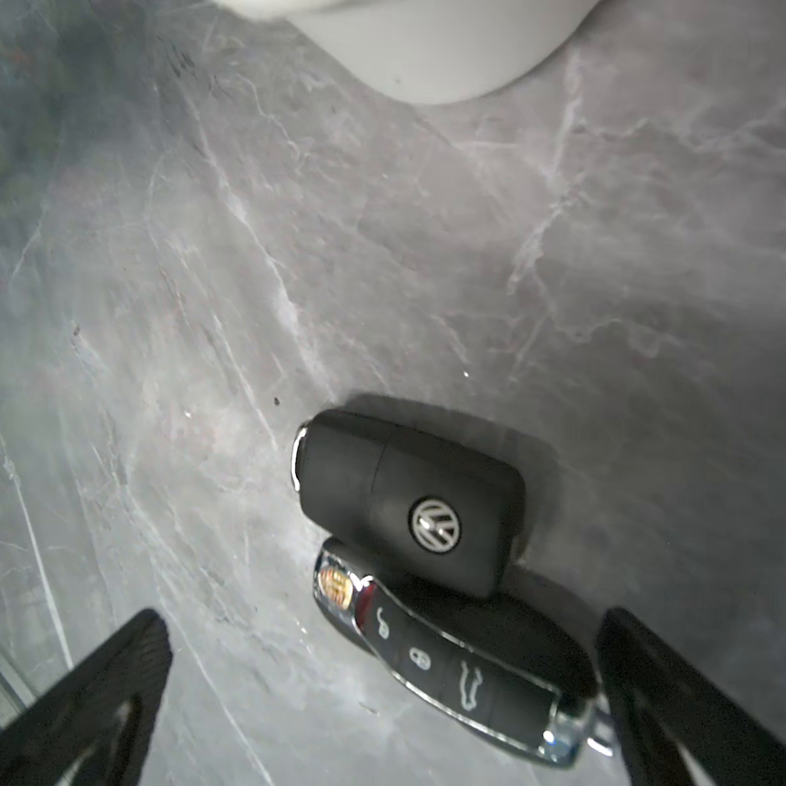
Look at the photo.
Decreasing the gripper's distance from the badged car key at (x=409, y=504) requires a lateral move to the right.
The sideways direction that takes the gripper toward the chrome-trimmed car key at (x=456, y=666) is right.
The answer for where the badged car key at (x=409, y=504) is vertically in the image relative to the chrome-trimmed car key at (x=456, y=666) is up.
